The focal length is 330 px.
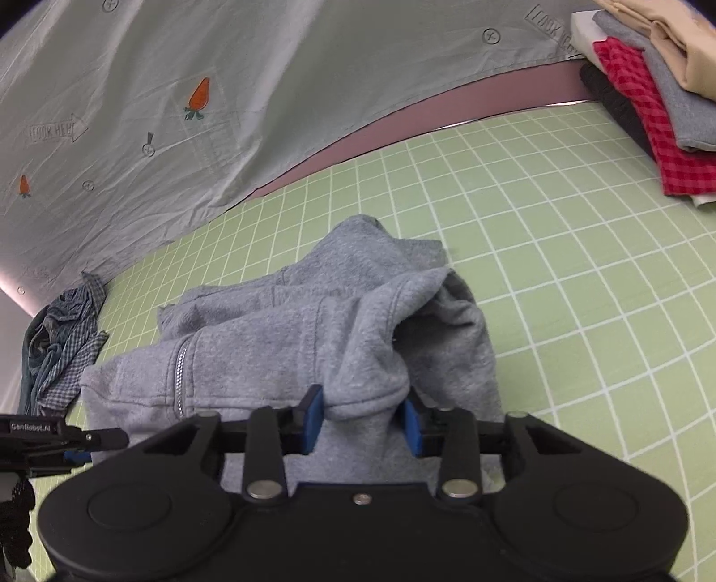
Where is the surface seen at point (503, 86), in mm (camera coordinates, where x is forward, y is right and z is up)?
(379, 201, 326)

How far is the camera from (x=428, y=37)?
13.43 inches

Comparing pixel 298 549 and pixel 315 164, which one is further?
pixel 315 164

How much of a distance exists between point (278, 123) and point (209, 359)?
1.291ft

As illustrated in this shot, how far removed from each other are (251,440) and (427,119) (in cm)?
47.5

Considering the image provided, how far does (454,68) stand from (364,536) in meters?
0.515

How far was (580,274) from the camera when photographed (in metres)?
0.216

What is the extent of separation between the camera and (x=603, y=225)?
0.760ft

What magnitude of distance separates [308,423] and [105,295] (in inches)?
28.15

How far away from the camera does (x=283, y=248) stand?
0.373 metres

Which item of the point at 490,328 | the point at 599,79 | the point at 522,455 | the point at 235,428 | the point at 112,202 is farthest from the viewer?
the point at 112,202

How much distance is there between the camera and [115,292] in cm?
54.2

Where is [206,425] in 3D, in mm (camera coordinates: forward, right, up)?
(79, -43, -31)

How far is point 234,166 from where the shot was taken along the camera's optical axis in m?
0.459

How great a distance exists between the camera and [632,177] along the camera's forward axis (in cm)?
24.7

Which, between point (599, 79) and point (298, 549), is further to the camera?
point (599, 79)

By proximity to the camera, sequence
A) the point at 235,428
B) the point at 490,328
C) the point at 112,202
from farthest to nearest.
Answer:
the point at 112,202
the point at 490,328
the point at 235,428

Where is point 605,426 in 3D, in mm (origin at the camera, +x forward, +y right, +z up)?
(152, 141, -68)

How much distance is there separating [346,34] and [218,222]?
346 mm

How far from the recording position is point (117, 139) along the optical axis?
38.8 centimetres

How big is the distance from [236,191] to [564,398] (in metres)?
0.510

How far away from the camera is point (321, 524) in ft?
0.157

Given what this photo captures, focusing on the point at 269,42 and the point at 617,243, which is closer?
the point at 617,243
